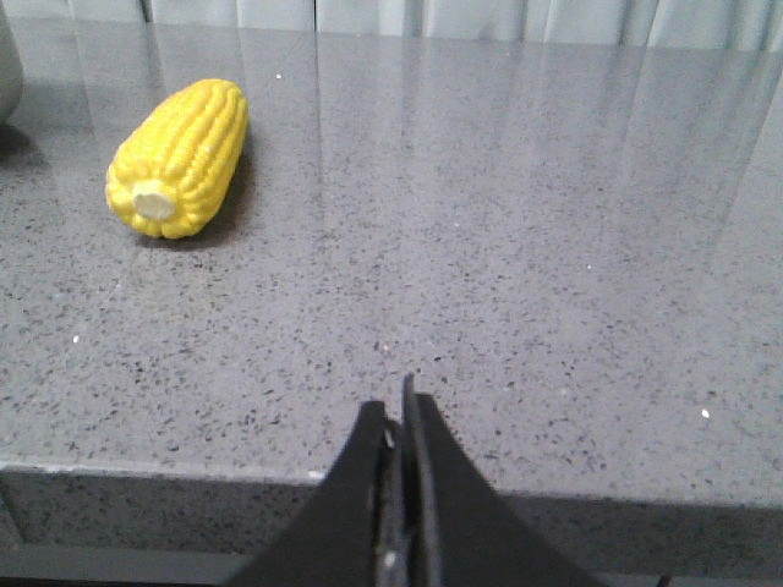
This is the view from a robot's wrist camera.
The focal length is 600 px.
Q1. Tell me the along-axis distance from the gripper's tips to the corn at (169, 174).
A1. About 16.4 centimeters, forward only.

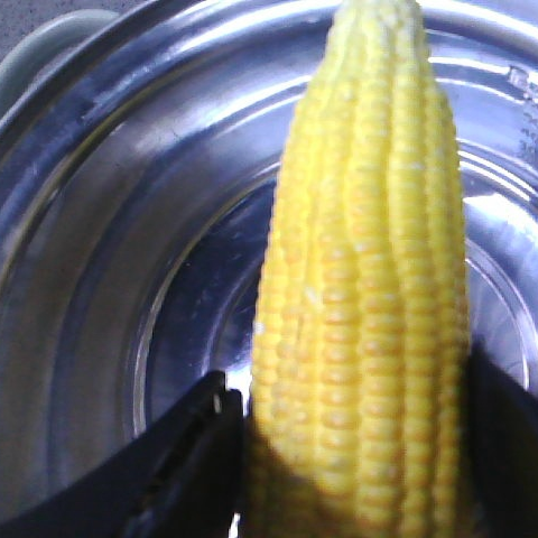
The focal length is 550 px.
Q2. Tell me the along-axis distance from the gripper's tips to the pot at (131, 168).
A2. About 8.8 centimeters, forward only.

